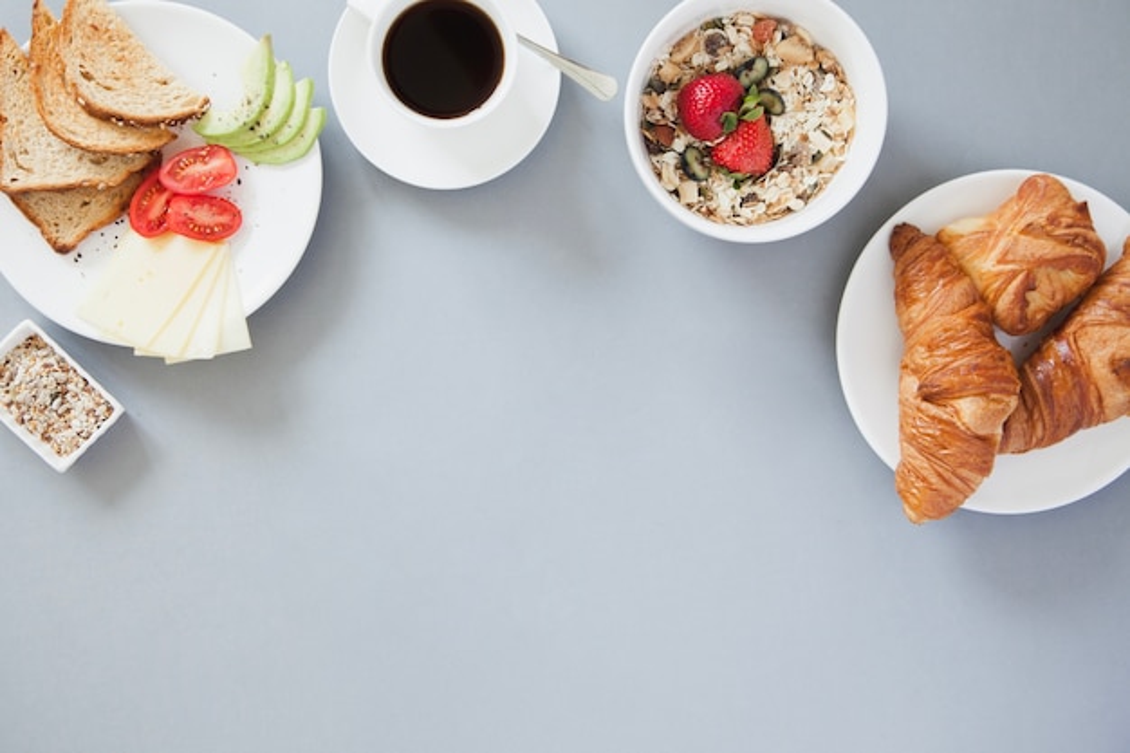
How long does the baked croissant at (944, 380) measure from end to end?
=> 151 millimetres
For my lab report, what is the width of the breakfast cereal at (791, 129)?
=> 120 millimetres
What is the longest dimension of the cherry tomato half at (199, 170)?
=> 42 millimetres
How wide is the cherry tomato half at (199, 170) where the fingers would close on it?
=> 27 millimetres
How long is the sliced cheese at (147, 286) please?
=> 87 millimetres
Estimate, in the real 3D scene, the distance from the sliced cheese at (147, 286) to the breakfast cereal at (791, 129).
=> 380 millimetres
